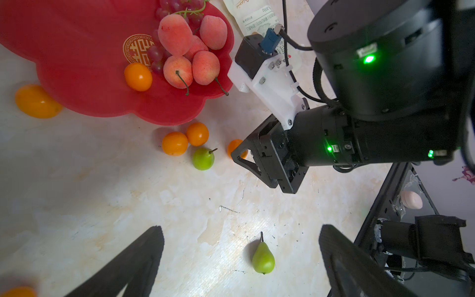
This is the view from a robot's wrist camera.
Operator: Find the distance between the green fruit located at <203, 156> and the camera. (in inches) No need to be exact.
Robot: 9 in.
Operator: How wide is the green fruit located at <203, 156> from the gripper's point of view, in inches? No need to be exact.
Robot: 1 in or so.
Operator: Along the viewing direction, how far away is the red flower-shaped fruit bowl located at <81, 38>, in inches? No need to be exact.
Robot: Depth: 8 in.
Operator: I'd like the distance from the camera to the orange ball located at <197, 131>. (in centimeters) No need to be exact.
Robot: About 23 cm.
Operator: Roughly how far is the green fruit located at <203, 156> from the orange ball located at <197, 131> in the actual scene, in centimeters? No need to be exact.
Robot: About 3 cm.
